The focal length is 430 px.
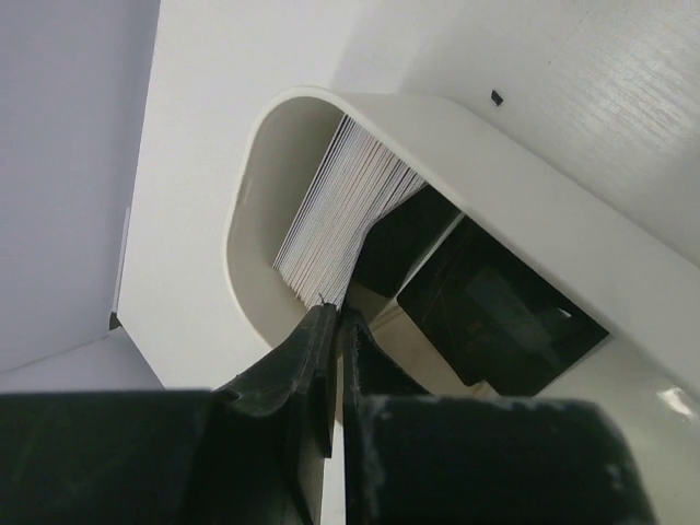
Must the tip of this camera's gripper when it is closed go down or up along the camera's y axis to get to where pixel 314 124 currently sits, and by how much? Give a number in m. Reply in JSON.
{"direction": "up", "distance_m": 0.067}

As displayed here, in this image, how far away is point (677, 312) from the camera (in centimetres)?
10.6

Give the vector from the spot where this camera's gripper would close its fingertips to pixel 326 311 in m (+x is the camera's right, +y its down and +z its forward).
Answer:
(-0.004, -0.001, -0.014)

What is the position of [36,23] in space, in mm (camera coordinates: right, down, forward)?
(-206, -157, 274)

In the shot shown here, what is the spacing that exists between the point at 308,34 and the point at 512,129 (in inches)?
4.54

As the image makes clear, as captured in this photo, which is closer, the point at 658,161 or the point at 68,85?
the point at 658,161

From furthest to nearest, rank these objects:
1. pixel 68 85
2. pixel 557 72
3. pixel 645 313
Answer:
1. pixel 68 85
2. pixel 557 72
3. pixel 645 313

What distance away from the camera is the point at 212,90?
0.884 ft

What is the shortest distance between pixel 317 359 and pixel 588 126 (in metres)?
0.126

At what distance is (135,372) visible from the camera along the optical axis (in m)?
0.527

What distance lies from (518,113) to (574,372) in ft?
0.352

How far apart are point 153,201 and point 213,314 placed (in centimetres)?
11.0

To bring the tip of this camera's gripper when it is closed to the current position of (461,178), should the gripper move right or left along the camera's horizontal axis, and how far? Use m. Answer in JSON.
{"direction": "right", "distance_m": 0.033}

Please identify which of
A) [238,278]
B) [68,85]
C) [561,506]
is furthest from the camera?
[68,85]

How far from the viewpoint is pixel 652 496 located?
17.0 cm

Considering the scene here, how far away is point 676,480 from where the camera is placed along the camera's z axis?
0.163 m

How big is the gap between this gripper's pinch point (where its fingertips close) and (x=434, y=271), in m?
0.057

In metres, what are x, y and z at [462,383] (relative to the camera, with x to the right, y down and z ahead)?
(0.050, 0.055, 0.195)

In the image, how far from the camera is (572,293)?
0.309ft

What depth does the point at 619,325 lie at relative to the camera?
3.54 inches

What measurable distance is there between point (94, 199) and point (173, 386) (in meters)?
0.206

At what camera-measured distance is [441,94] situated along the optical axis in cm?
17.8

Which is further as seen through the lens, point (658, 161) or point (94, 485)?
point (658, 161)

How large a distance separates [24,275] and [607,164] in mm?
489

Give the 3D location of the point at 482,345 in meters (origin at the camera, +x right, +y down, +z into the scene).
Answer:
(0.056, 0.035, 0.184)

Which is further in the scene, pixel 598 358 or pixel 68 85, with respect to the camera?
pixel 68 85

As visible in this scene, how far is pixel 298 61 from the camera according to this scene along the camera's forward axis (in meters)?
0.220
